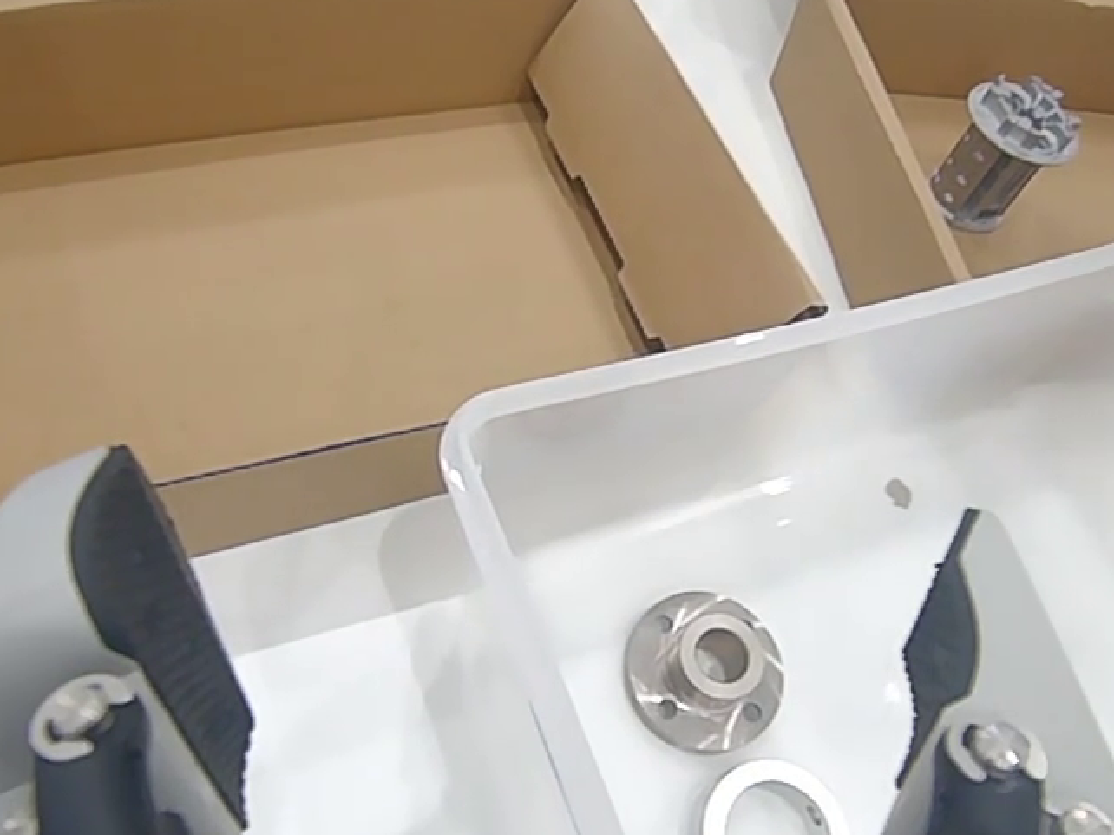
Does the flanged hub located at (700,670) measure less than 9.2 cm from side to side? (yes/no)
Yes
